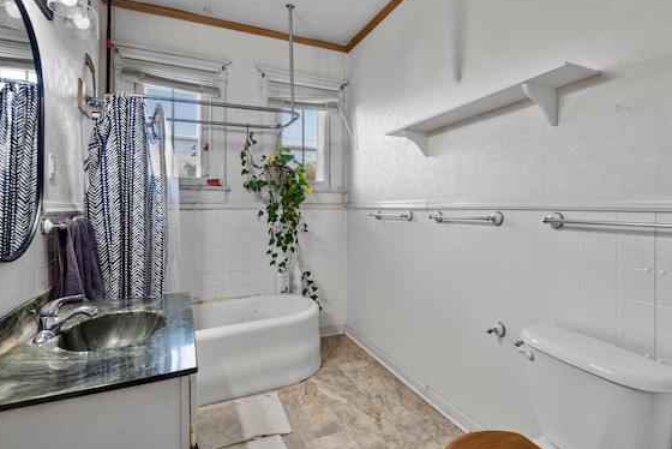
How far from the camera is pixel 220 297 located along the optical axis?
2839 millimetres

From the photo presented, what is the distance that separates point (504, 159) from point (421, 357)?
1304 mm

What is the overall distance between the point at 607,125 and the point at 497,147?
0.48 metres

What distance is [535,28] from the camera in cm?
144

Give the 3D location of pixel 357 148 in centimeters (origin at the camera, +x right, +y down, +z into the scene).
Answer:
(19, -66, 304)

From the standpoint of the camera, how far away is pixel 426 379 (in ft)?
7.06

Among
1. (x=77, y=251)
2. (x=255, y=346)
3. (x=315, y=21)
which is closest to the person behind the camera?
(x=77, y=251)

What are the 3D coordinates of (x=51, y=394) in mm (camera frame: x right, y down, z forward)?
(-637, 379, 815)

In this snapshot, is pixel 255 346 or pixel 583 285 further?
pixel 255 346

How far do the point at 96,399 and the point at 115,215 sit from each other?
1.24 m

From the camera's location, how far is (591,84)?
1.23 metres

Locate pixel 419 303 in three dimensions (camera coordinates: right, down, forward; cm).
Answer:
(53, 49, 220)

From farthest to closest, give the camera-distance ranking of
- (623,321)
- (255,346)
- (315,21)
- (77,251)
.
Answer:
(315,21)
(255,346)
(77,251)
(623,321)

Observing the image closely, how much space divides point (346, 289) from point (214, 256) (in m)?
1.20

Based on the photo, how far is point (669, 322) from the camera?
1.03 meters

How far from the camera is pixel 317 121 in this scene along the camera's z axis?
3205 mm

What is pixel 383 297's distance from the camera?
264cm

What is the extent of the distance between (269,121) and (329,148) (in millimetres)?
580

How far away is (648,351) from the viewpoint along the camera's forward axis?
3.54 feet

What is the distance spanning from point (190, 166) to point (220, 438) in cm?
190

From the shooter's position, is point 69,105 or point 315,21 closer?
point 69,105

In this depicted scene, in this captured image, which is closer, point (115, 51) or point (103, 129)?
point (103, 129)

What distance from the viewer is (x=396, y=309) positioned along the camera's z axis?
2462 mm
